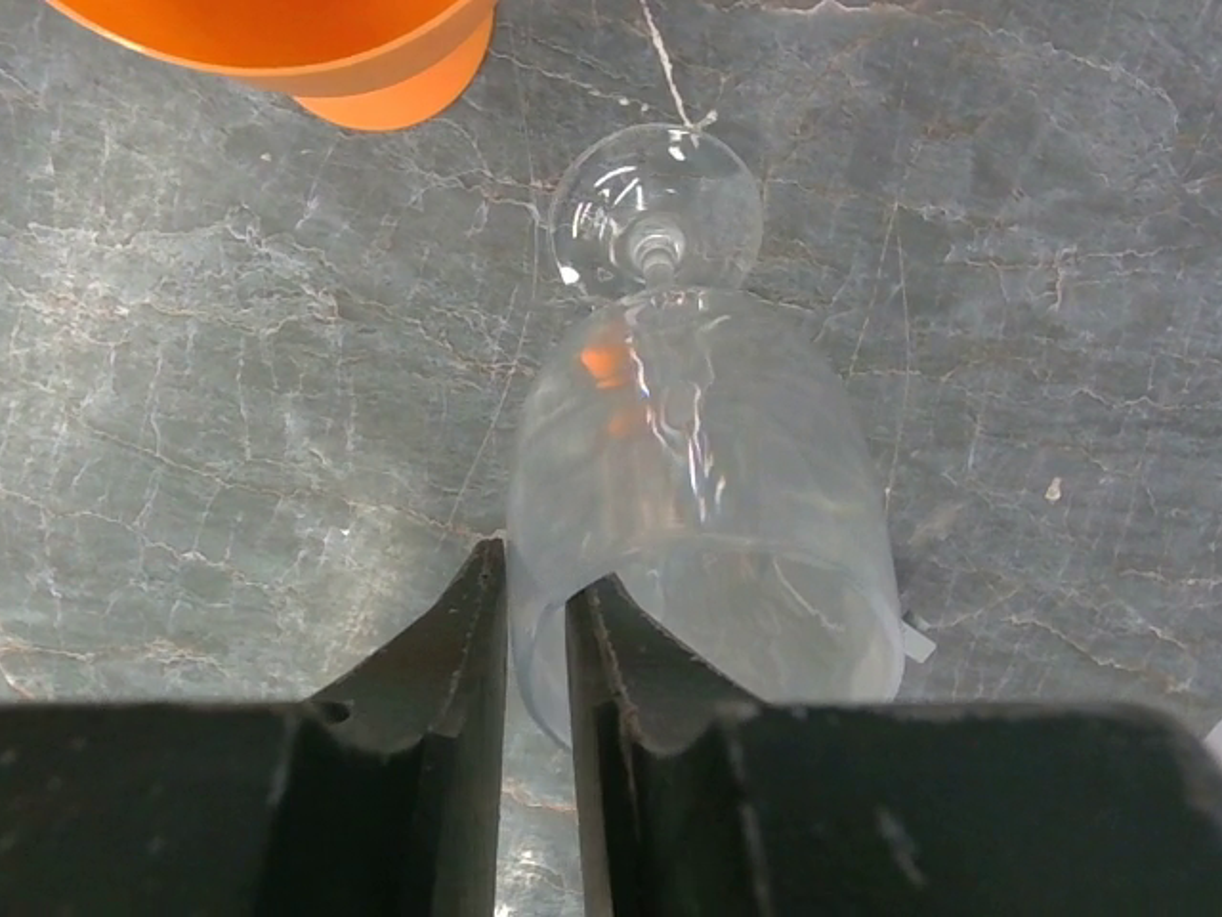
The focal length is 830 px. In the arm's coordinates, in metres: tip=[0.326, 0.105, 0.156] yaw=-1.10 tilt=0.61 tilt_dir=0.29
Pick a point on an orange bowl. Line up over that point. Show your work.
Orange bowl: at (373, 62)
Where the gripper would land: (490, 392)
Gap right in the image ~ -0.023 m
Gap up in the image ~ 0.078 m
Image right, in the arm's axes = (cos(yaw), sin(yaw)) = (cos(-1.10), sin(-1.10)) = (0.454, -0.891)
Image up, in the arm's axes = (-sin(yaw), cos(yaw)) = (0.891, 0.454)
Move = gap right * image right + gap up * image up = -0.023 * (0.454, -0.891) + 0.078 * (0.891, 0.454) = (0.059, 0.056) m
Goal = tip + move = (0.326, 0.105) + (0.059, 0.056) = (0.385, 0.161) m
Length of the move = sqrt(0.059**2 + 0.056**2) = 0.081 m
Already lined up (within 0.02 m)? 0.081 >= 0.02, so no
